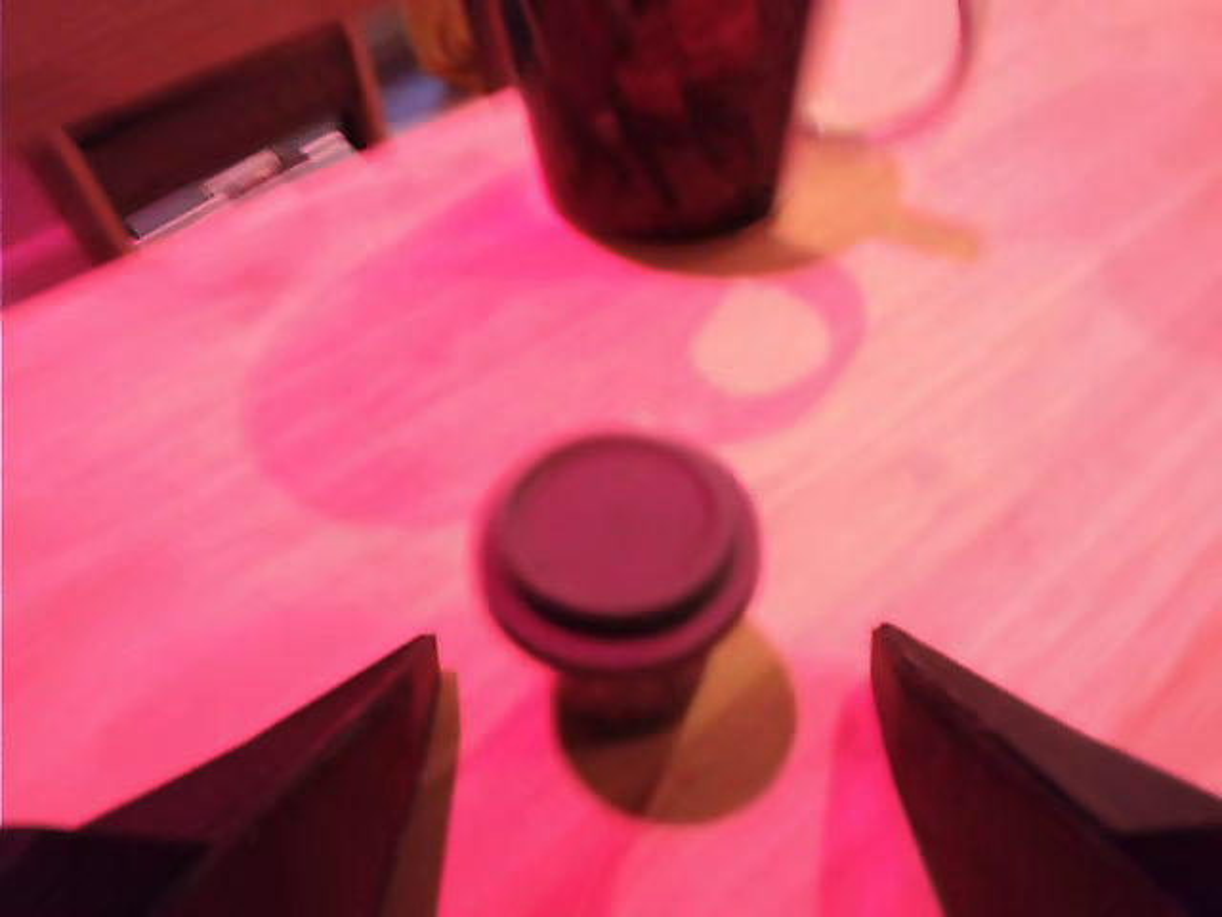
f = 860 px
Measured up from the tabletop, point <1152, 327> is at 0.0 cm.
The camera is 12.7 cm above the tabletop.
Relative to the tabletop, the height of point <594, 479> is 4.3 cm.
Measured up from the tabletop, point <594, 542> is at 4.4 cm.
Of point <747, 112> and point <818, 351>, point <818, 351> is lower.
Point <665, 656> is 3.9 cm above the tabletop.
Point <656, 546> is 4.4 cm above the tabletop.
